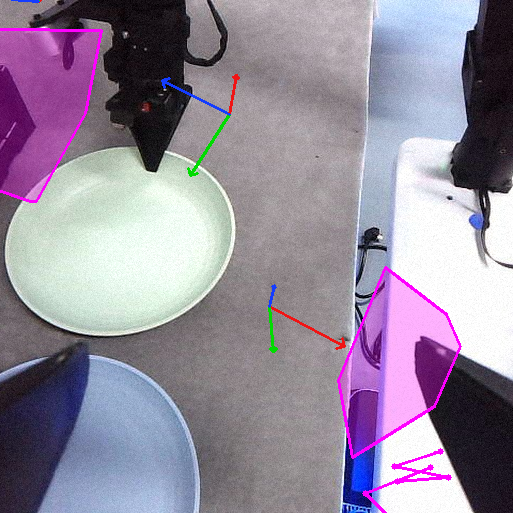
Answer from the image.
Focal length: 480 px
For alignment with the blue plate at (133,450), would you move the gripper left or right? left
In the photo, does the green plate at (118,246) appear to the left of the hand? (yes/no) yes
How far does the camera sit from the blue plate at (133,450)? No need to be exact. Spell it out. thirty-six centimetres
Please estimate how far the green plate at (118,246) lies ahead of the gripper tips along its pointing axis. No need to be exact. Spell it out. thirty-one centimetres
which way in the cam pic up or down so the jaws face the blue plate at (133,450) down
